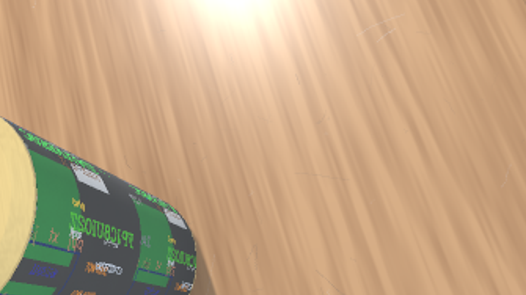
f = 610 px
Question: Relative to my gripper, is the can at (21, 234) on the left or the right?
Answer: Left.

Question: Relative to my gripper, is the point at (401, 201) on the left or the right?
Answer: Right.

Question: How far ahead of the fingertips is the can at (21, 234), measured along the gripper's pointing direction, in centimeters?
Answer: 5.3 centimeters.

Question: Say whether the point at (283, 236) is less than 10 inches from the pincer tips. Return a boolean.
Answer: True

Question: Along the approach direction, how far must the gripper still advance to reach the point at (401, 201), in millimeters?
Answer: 140 millimeters.

